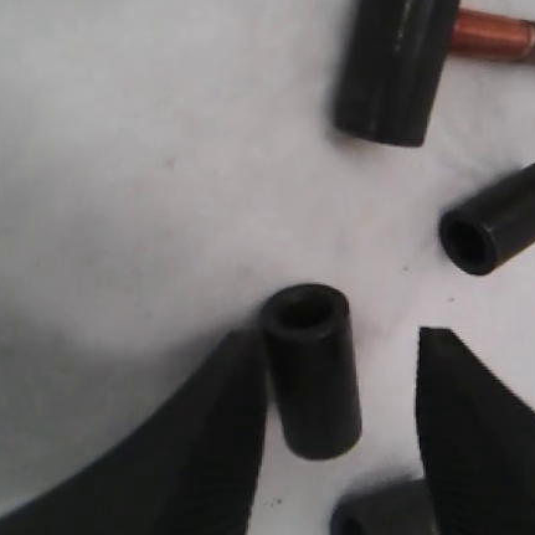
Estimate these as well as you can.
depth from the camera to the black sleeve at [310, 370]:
11 centimeters
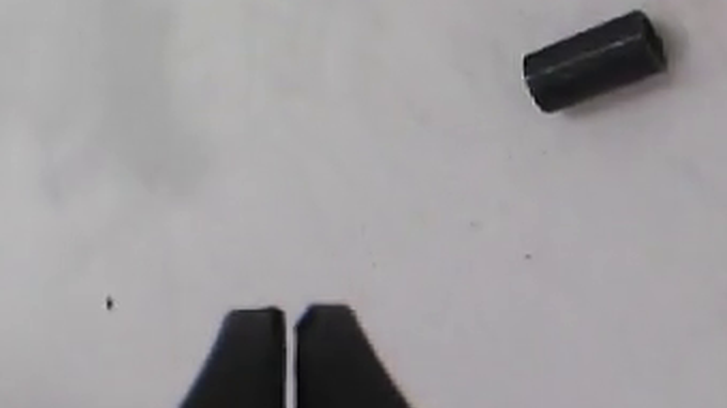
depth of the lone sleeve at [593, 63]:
28 centimeters
